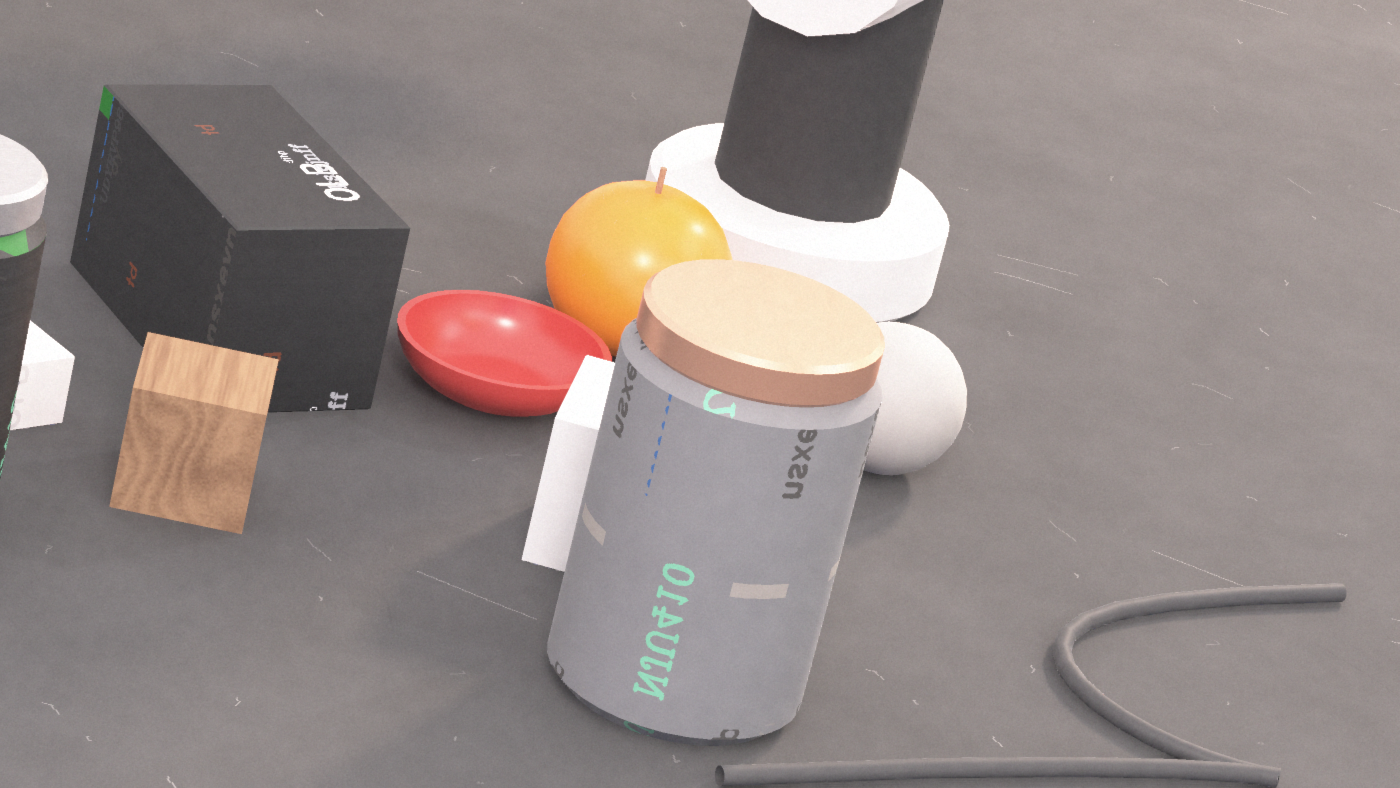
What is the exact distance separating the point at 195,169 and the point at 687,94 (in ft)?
1.379

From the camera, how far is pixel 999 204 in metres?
2.164

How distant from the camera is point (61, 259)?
6.244 ft

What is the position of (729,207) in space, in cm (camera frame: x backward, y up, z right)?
(-200.1, 7.3, 1.2)

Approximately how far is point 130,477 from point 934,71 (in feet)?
2.165

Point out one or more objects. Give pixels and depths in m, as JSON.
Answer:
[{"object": "jar", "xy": [717, 502], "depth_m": 1.630}]

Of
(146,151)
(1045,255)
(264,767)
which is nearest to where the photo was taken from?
(264,767)

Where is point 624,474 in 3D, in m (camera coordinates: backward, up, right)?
(-1.644, -0.026, -0.024)

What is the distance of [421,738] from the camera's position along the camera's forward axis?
1637mm

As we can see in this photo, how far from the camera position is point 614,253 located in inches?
74.76

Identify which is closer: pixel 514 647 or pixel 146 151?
pixel 514 647

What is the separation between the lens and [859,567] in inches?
71.67

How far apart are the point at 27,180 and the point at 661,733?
27.1 centimetres

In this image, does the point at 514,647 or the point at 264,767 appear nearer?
the point at 264,767

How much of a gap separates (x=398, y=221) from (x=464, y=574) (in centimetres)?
14.4

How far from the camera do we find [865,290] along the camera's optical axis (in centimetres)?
200.1

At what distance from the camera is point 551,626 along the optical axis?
5.578 ft

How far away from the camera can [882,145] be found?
200.6 cm
